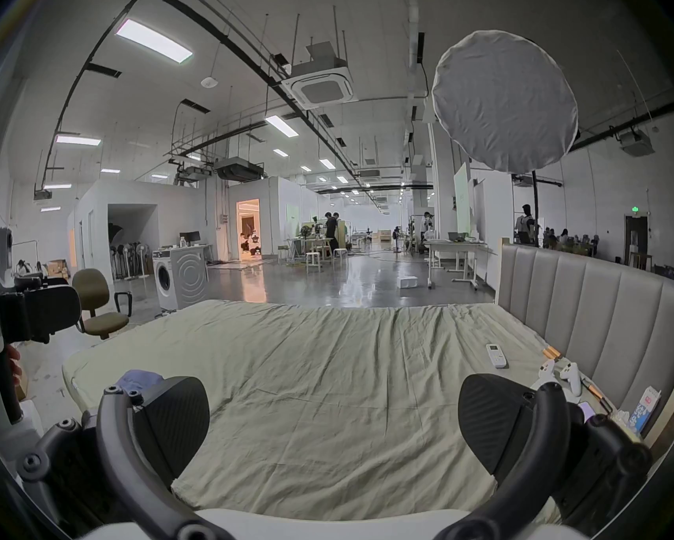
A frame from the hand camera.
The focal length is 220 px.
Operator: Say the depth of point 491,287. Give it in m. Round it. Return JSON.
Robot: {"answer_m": 2.87}
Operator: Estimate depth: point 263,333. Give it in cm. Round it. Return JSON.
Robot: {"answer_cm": 93}
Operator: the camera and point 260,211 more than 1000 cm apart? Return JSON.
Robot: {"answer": false}
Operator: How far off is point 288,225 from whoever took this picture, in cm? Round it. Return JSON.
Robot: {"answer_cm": 751}
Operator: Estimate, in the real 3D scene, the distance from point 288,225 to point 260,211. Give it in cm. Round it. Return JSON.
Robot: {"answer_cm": 113}
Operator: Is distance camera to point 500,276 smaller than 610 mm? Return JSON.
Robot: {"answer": false}
